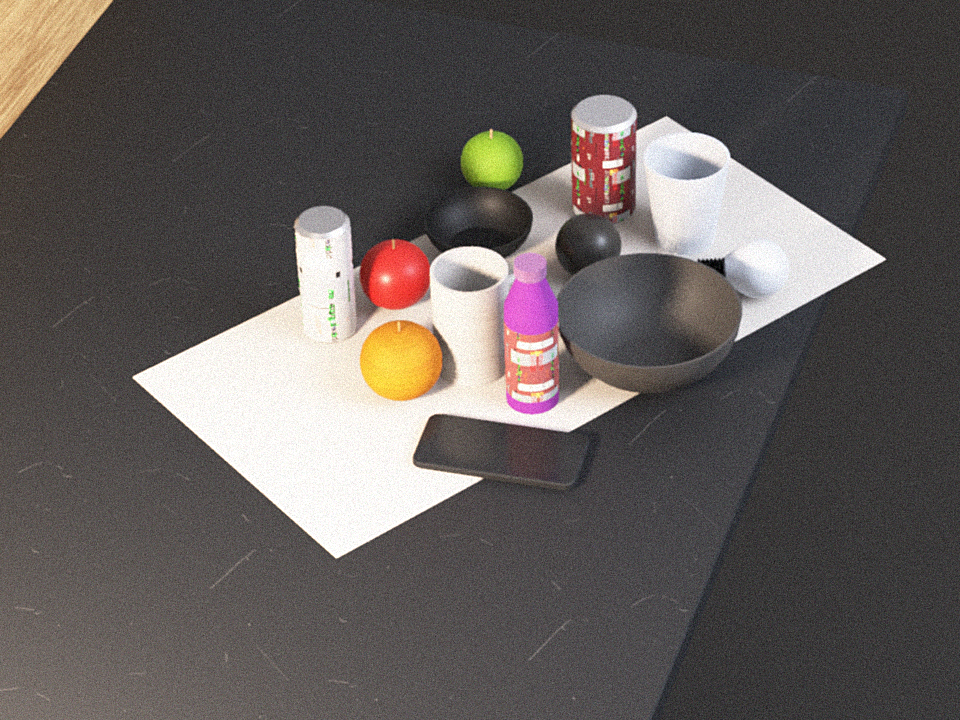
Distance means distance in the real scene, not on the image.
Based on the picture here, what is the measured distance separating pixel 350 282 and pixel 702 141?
39.8 cm

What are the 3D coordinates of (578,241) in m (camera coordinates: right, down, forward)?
(0.097, -0.117, 2.895)

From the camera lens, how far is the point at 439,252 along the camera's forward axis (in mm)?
2980

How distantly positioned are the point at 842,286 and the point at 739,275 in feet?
4.036

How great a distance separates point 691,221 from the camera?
9.619ft

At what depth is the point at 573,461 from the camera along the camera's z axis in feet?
8.894

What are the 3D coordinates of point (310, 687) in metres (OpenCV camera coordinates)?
(-0.145, 0.280, 2.505)

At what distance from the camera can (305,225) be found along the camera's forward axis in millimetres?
2796

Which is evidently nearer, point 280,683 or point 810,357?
point 280,683

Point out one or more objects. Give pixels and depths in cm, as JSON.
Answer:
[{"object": "bulb", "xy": [753, 268], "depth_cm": 286.9}]

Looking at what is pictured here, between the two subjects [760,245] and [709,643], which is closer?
[760,245]

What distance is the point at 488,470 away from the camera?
270.4cm

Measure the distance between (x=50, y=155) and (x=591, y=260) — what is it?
24.79 inches

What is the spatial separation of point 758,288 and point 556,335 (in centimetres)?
25.0

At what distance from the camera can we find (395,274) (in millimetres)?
2864

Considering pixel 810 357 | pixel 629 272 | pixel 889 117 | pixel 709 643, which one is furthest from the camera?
pixel 810 357

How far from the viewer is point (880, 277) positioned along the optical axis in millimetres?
4095

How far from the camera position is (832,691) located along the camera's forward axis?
347.3 centimetres
